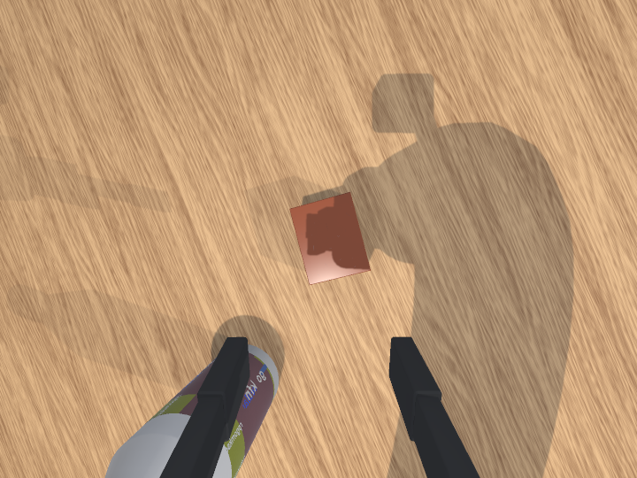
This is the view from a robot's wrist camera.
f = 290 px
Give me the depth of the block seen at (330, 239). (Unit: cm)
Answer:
Around 21.9 cm.
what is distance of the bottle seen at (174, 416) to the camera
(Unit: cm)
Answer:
The camera is 17.2 cm from the bottle seen at (174, 416).
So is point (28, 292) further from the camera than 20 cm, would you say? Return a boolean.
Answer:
True
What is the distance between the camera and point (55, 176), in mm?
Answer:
It's 297 mm away.
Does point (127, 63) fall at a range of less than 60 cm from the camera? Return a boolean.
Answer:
True
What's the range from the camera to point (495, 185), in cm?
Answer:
Roughly 24.4 cm.
